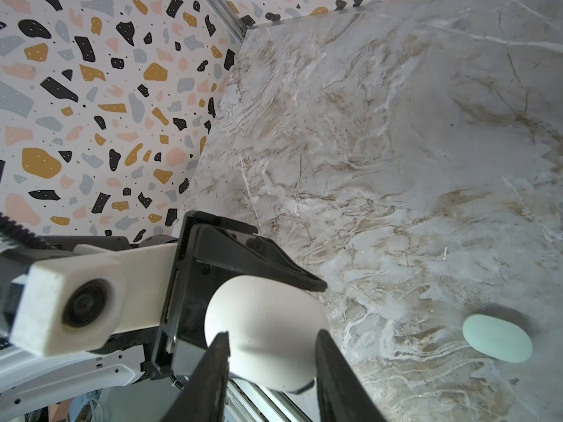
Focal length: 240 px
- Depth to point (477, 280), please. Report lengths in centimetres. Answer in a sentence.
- The depth of point (477, 280) is 31.7 cm.
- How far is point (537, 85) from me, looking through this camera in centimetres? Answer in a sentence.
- Point (537, 85) is at a depth of 32.8 cm.
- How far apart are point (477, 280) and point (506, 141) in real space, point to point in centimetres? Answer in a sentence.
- The distance separating point (477, 280) and point (506, 141) is roughly 18.2 cm.
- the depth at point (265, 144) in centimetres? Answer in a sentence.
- The distance from the camera to point (265, 144) is 56.2 cm.
